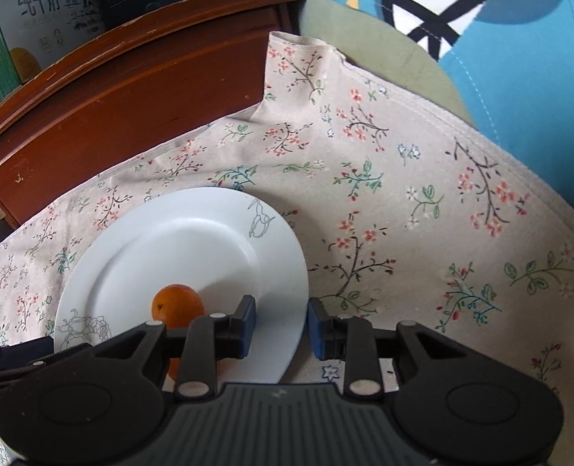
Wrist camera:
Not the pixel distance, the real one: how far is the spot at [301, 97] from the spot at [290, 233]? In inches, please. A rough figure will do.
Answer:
7 inches
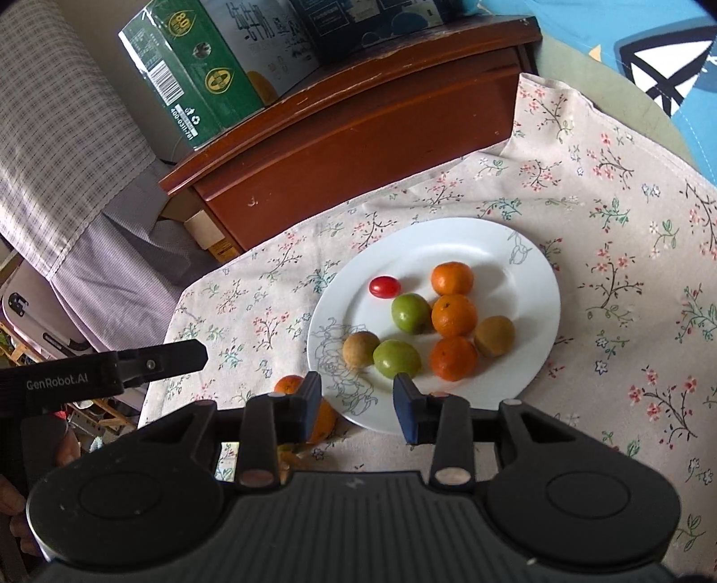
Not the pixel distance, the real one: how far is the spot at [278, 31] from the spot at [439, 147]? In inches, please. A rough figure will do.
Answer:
12 inches
